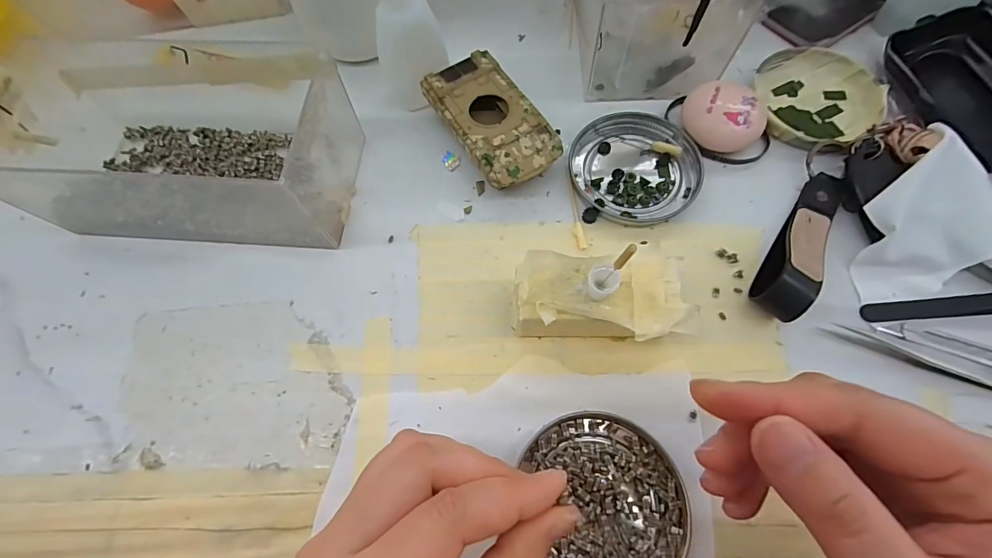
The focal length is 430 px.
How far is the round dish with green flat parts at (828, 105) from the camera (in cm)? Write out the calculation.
Edges: (754, 89), (887, 89)
Real size ≈ 8.7 cm
Size in the image = 887 - 754 = 133 px
Distance from the camera = focal length × real size / size in the image = 430 × 8.7 / 133 = 28.1 cm
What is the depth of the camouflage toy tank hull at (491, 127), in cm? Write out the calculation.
Edges: (454, 64), (536, 176)
Real size ≈ 8.9 cm
Size in the image = √((536 - 454)² + (176 - 64)²) = 139 px
Distance from the camera = focal length × real size / size in the image = 430 × 8.9 / 139 = 27.5 cm
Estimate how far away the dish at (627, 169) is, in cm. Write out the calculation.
Edges: (567, 167), (703, 167)
Real size ≈ 8.5 cm
Size in the image = 703 - 567 = 136 px
Distance from the camera = focal length × real size / size in the image = 430 × 8.5 / 136 = 26.9 cm
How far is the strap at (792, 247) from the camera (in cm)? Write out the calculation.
Edges: (841, 179), (770, 314)
Real size ≈ 8.3 cm
Size in the image = √((841 - 770)² + (314 - 179)²) = 153 px
Distance from the camera = focal length × real size / size in the image = 430 × 8.3 / 153 = 23.3 cm
